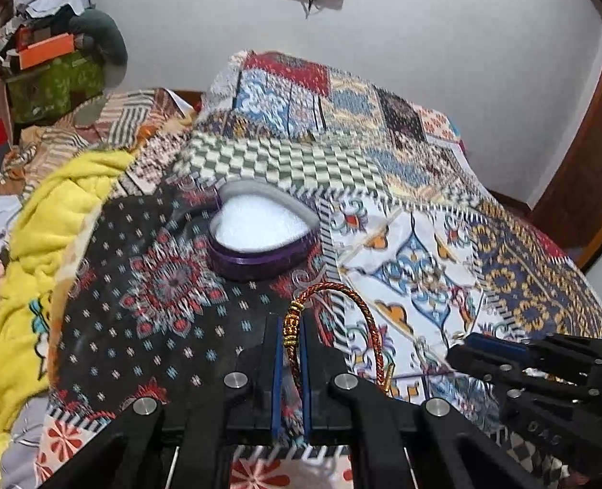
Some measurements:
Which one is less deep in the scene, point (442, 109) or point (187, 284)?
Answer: point (187, 284)
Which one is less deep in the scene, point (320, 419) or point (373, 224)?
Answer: point (320, 419)
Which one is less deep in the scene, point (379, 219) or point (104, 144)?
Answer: point (379, 219)
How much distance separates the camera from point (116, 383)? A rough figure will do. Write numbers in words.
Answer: seven inches
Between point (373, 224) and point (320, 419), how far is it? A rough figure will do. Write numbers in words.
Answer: ten inches
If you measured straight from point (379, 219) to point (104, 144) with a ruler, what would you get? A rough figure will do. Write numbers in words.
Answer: thirty inches
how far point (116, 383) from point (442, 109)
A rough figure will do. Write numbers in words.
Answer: seventy-three inches
